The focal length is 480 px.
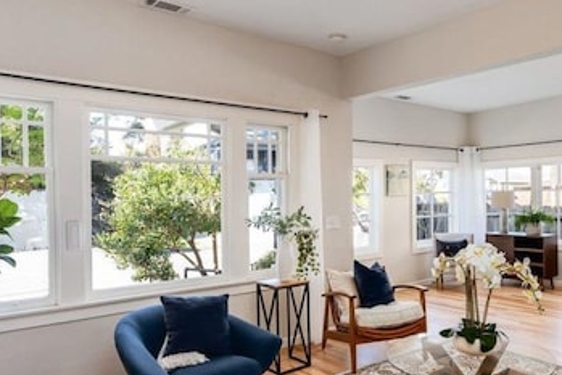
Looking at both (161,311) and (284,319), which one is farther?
(284,319)

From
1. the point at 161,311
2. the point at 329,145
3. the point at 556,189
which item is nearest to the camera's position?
the point at 161,311

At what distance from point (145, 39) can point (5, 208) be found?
1660mm

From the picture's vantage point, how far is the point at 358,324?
381 centimetres

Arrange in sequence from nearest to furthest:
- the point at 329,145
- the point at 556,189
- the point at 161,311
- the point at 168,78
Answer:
the point at 161,311 < the point at 168,78 < the point at 329,145 < the point at 556,189

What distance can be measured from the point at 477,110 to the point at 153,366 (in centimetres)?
673

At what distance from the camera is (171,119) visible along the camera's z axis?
411 cm

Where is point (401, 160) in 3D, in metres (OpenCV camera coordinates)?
(1.84, -0.41, 7.05)

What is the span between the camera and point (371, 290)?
410cm

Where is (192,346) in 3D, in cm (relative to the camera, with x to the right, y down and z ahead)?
(-53, 101, 312)

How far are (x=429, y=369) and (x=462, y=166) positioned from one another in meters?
5.83

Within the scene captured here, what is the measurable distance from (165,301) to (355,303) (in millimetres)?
1595

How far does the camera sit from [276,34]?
436 cm

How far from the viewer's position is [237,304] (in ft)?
14.1

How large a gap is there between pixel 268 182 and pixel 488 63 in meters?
2.23

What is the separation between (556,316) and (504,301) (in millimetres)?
861

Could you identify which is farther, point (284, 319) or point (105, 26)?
point (284, 319)

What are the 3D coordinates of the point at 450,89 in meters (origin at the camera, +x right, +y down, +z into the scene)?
(2.25, -1.30, 6.11)

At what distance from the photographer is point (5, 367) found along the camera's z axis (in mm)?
3395

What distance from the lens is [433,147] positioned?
24.3 ft

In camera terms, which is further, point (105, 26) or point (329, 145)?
point (329, 145)

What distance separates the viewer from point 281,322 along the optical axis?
177 inches

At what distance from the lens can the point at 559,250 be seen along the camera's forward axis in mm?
6644
